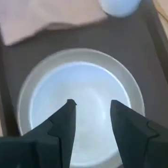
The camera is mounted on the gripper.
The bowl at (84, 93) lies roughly eighteen centimetres from the fingertips.
